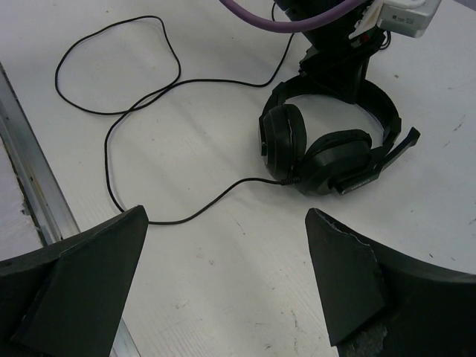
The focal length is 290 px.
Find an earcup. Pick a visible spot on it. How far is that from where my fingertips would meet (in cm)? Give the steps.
Where the fingertips would meet: pixel (225, 215), depth: about 14.9 cm
Earcup: pixel (283, 135), depth: about 30.9 cm
Forward = object depth - fingertip depth = 30.9 - 14.9 = 16.0 cm
Right of the fingertips: about 5.4 cm
Down from the fingertips: about -6.6 cm
Distance = sqrt(forward^2 + right^2 + down^2) = sqrt(16.0^2 + 5.4^2 + (-6.6)^2) = 18.1 cm
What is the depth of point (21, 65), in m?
0.495
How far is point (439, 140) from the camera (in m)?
0.377
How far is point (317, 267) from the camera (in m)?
0.132
